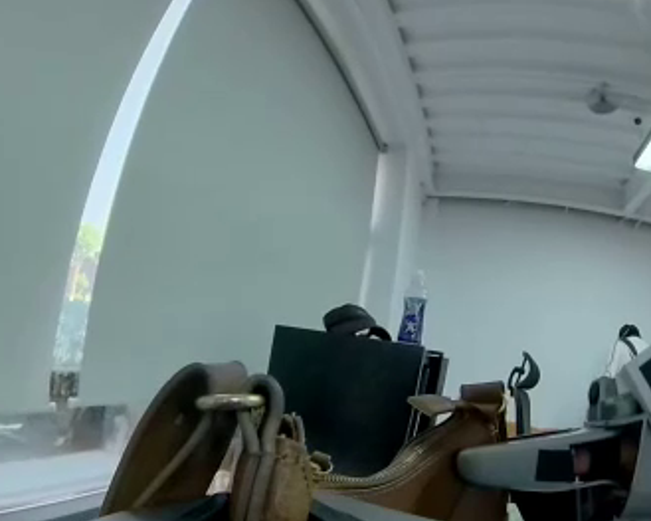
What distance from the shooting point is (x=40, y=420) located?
62.6cm

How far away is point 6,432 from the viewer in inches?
20.18

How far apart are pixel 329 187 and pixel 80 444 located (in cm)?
161.8

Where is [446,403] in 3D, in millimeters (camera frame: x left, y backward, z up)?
(-90, -195, -96)

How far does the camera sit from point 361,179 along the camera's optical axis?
6.545ft

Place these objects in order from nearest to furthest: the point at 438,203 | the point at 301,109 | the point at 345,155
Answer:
the point at 301,109, the point at 345,155, the point at 438,203

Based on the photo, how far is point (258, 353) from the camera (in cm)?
102.5

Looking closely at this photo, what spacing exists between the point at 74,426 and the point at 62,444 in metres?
0.084

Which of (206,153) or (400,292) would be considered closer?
(206,153)

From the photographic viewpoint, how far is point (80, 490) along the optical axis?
485 mm

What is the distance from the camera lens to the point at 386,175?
7.701ft

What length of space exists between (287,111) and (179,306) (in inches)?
35.81

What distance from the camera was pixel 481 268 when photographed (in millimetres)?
2781

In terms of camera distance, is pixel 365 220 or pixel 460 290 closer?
pixel 365 220

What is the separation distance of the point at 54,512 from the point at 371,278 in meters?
2.055

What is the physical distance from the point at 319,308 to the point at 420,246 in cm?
183.4

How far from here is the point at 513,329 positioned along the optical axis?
2.525 meters

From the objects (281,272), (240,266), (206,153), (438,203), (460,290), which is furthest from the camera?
(438,203)

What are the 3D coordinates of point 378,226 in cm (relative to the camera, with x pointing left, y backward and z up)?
(-37.9, -222.3, 24.2)

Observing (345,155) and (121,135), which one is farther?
(345,155)

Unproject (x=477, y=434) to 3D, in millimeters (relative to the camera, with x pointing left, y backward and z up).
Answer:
(-115, -185, -115)

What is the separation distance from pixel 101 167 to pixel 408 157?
221.0 centimetres

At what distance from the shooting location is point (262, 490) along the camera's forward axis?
67 millimetres
